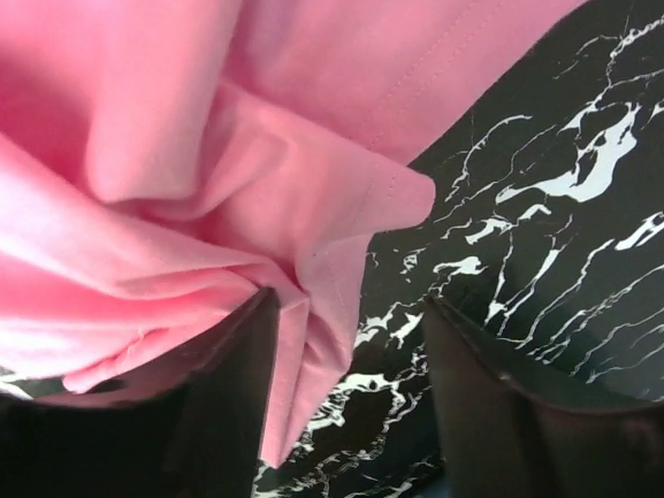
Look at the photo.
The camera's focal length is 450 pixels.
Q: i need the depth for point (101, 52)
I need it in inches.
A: About 4.3 in from the camera.
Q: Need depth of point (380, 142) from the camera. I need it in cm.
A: Around 14.4 cm.
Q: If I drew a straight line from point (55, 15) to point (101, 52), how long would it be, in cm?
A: That's roughly 1.3 cm.
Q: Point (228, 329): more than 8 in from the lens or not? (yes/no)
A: No.
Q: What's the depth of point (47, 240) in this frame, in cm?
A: Maybe 11.7 cm.
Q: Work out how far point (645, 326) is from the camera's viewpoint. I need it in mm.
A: It's roughly 239 mm from the lens.
